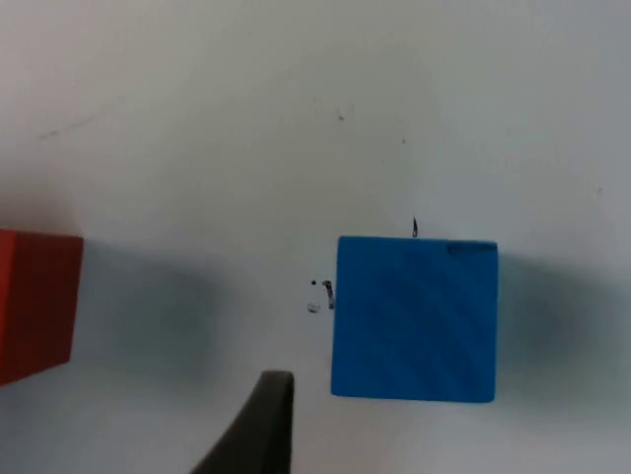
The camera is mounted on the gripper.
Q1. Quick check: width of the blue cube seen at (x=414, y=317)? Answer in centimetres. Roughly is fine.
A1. Approximately 5 cm

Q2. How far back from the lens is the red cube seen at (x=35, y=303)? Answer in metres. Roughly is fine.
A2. Approximately 0.21 m

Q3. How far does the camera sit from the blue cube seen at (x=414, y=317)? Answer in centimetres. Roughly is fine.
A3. Approximately 18 cm

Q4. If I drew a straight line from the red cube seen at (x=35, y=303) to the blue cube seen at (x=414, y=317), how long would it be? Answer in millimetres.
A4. Approximately 129 mm

